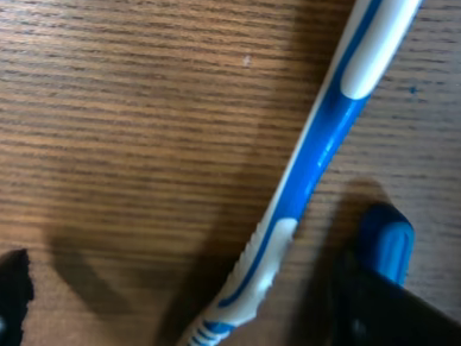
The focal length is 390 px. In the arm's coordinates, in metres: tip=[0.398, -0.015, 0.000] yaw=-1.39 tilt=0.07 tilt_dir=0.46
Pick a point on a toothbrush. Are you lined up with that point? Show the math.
Toothbrush: pixel (335, 120)
Spot straight below the gripper: (180, 236)
Gap right in the image ≈ 0.033 m
Gap up in the image ≈ 0.039 m
Image right, in the arm's axes = (cos(yaw), sin(yaw)) = (cos(-1.39), sin(-1.39)) = (0.180, -0.984)
Image up, in the arm's axes = (-sin(yaw), cos(yaw)) = (0.984, 0.180)
Move = gap right × image right + gap up × image up = 0.033 × (0.180, -0.984) + 0.039 × (0.984, 0.180) = (0.044, -0.025) m
Goal = tip + move = (0.398, -0.015) + (0.044, -0.025) = (0.442, -0.040) m
Length of the move = √(0.044² + (-0.025)²) = 0.051 m
Lined up (within 0.02 m)? 0.051 ≥ 0.02, so no
